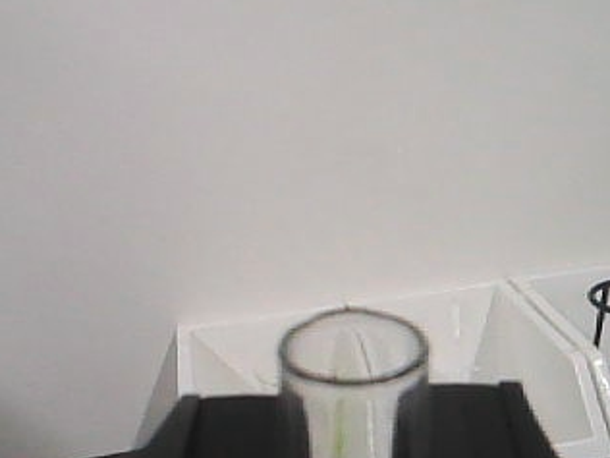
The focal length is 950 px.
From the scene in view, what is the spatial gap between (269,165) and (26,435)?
327mm

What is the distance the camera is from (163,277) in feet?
2.790

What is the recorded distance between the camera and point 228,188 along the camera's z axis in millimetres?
836

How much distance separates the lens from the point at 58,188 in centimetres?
81.4

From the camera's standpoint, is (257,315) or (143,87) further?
(257,315)

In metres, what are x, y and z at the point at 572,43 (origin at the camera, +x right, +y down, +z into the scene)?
(0.240, -0.167, 0.847)

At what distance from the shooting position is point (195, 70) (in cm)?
80.3

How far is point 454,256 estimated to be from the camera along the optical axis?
0.888m

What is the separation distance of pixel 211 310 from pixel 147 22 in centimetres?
25.9

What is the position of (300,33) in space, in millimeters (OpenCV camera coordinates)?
(-4, -166, 808)

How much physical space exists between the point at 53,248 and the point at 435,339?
1.156ft

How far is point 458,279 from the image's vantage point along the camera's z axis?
896 mm

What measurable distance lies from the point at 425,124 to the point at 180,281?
260mm

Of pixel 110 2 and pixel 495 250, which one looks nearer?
pixel 110 2

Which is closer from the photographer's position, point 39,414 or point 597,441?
point 597,441

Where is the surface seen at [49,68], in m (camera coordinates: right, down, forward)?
(-0.207, -0.131, 0.786)

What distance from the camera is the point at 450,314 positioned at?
0.891m

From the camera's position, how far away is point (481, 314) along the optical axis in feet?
2.932

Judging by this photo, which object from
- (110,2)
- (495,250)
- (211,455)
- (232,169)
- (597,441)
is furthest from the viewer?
(495,250)

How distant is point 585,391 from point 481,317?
189 millimetres

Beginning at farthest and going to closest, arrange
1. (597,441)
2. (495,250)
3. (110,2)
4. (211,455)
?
(495,250), (110,2), (597,441), (211,455)

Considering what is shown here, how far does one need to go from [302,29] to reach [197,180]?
0.517 ft

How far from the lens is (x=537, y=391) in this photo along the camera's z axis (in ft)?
2.600
